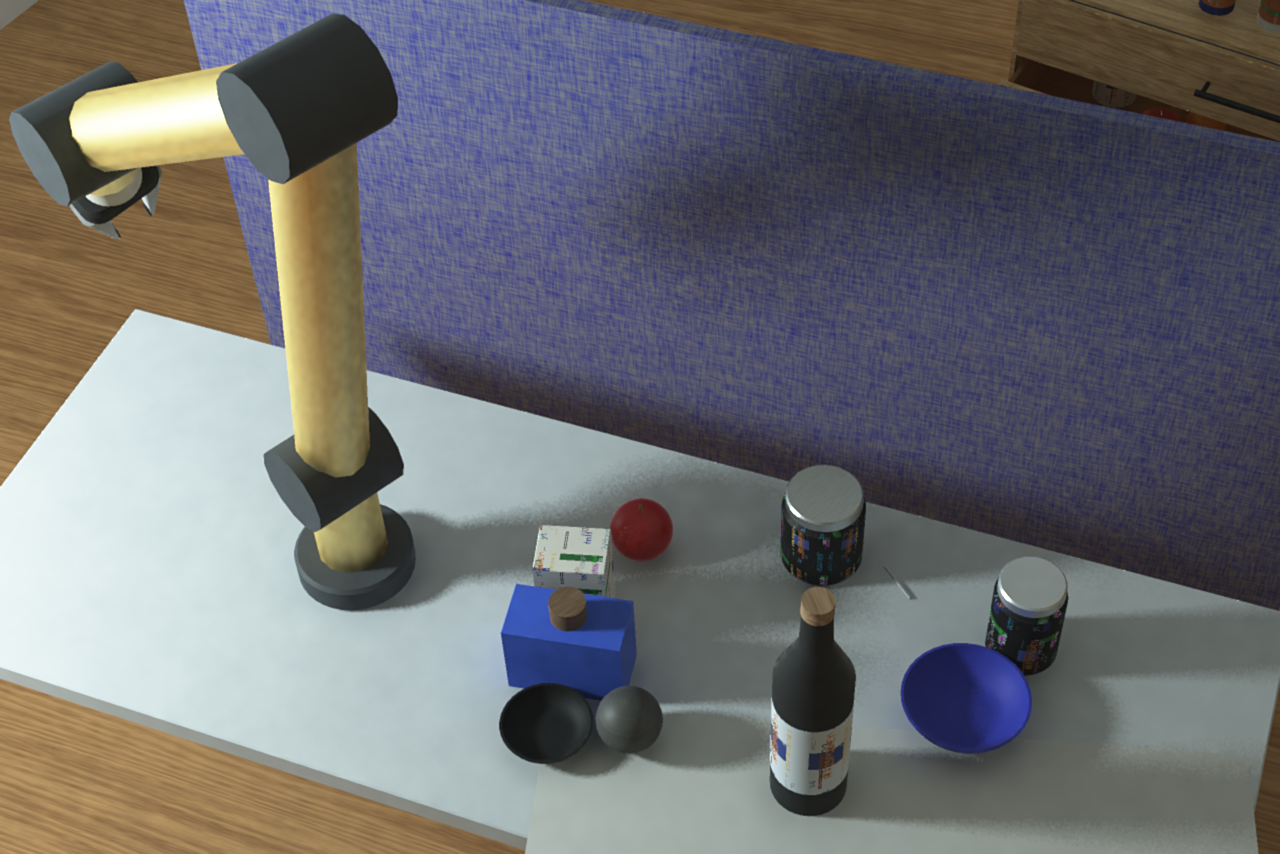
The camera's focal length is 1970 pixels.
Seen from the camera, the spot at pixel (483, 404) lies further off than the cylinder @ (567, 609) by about 0.3 meters.
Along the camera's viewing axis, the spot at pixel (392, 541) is 2.1 meters out.
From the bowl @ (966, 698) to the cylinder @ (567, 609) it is 0.4 meters.
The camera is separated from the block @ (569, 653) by 2.0 meters.
